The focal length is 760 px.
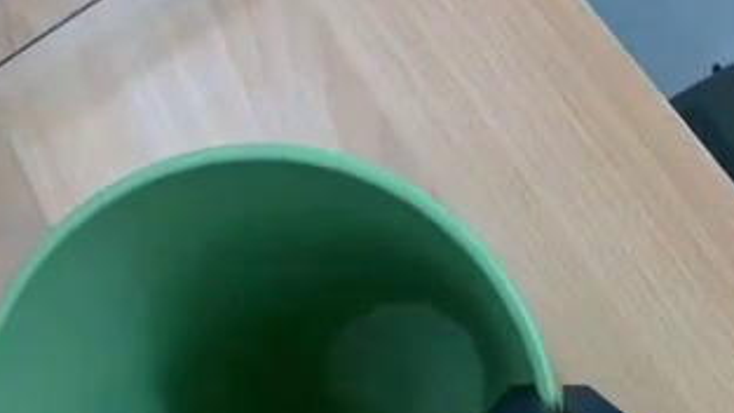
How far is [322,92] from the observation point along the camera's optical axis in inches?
10.56

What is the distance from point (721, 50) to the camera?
46.71 inches

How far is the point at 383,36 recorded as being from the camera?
0.269m

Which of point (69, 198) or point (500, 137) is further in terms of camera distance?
point (69, 198)

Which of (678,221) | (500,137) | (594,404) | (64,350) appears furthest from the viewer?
(500,137)

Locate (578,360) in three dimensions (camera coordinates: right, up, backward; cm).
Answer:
(6.3, -4.5, -21.6)

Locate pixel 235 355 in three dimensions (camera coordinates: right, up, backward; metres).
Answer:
(-0.025, -0.029, -0.150)

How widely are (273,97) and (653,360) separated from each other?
6.06 inches

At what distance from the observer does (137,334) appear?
128 mm

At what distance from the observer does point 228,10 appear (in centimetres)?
28.9

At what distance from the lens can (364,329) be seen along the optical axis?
17.0 cm

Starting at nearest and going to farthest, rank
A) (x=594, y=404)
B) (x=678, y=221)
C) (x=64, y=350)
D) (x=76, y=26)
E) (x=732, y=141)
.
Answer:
(x=594, y=404) → (x=64, y=350) → (x=678, y=221) → (x=76, y=26) → (x=732, y=141)

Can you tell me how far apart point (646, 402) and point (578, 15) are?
0.128 meters

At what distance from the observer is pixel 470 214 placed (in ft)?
0.788

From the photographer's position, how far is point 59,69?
0.301m

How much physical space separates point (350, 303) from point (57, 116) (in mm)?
177

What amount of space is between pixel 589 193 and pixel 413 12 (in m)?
0.089

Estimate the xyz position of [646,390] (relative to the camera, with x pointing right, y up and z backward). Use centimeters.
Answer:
(8.1, -5.3, -20.8)

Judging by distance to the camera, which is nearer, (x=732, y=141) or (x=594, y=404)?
(x=594, y=404)

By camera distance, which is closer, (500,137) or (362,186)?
(362,186)

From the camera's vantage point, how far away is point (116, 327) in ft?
0.407

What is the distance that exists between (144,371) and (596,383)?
13.4 centimetres

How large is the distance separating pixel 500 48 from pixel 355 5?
5.4cm
